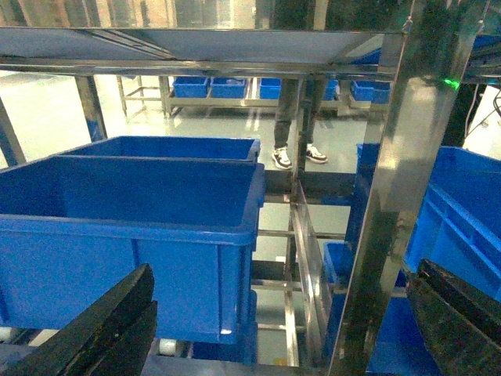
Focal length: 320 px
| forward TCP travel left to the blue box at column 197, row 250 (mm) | 205 |
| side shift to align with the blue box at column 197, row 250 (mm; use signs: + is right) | -75 |
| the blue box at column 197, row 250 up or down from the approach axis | down |
